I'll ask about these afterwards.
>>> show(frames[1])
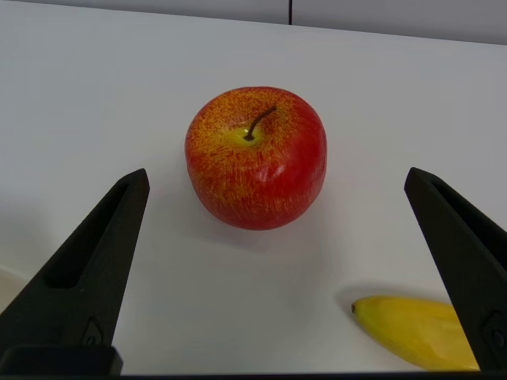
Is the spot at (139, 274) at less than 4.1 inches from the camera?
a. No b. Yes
a
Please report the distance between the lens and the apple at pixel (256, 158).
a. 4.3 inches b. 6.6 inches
b
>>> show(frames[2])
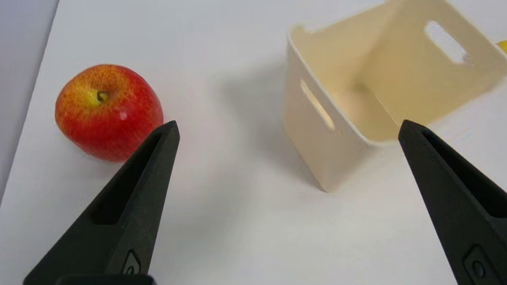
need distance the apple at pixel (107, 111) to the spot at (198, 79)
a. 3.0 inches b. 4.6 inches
b
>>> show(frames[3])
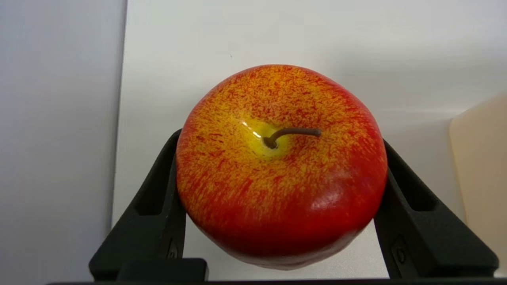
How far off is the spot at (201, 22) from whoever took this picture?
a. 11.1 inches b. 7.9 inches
b
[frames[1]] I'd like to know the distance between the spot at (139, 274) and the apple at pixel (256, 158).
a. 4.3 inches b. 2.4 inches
a
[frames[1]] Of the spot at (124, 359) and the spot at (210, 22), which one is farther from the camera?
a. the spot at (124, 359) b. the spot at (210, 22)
b
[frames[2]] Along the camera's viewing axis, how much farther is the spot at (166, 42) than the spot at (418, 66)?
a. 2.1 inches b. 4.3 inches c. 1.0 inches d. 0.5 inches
b
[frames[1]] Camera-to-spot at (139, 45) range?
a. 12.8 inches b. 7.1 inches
a
